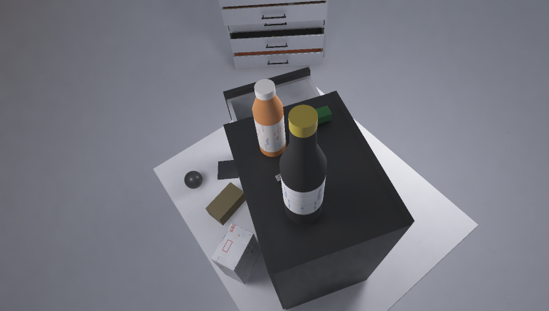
Determine the distance from the block at <226, 203> to the bottle at <268, 118>. Use m.
0.513 m.
Let me know the depth of the bottle at <268, 118>. Use m.
0.484 m.
Give me the direct distance from the spot at pixel <244, 101> to the box at <237, 253>. Use m.
0.348 m.
I'd like to know the distance between the spot at pixel <222, 147> and the spot at pixel <518, 271>. Use m.
1.649 m.
How far is the spot at pixel <119, 84> away from the spot at pixel <101, 112> in m?
0.296 m.
How far away from the viewer does the box at <237, 253> sit in m?
0.739 m.
Who's farther from the camera here, the block at <226, 203> or the spot at pixel <244, 101>?
The block at <226, 203>.
Give an estimate of the distance between the spot at pixel <241, 217> and the spot at pixel <191, 179>. Use m.
0.192 m.
